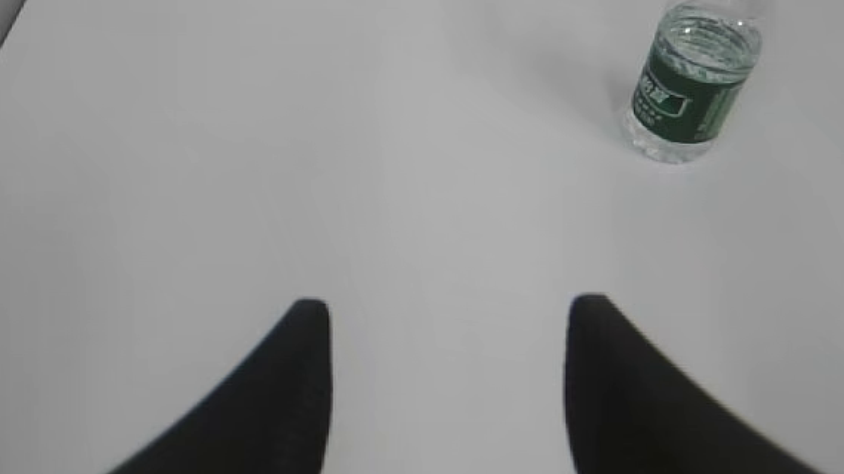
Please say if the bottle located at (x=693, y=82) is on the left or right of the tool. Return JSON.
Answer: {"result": "right"}
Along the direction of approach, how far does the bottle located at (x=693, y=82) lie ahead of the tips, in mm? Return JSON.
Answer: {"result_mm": 316}
